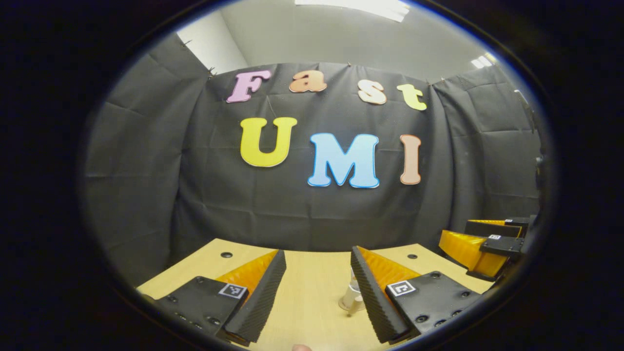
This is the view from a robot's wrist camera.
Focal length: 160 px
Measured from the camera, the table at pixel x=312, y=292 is 37.8 cm away.
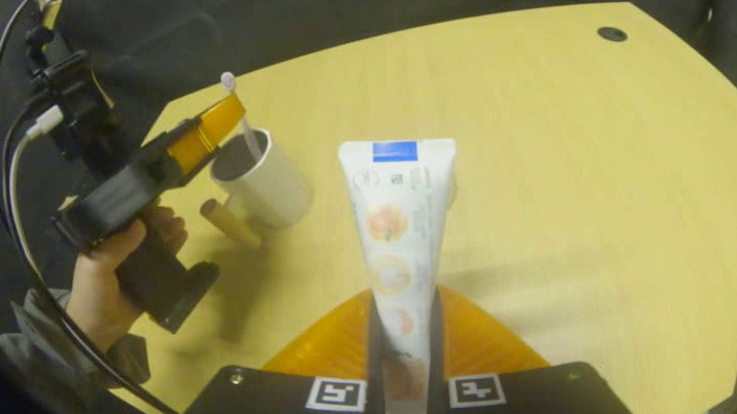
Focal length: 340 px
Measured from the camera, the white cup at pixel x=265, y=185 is 31.7 cm away.
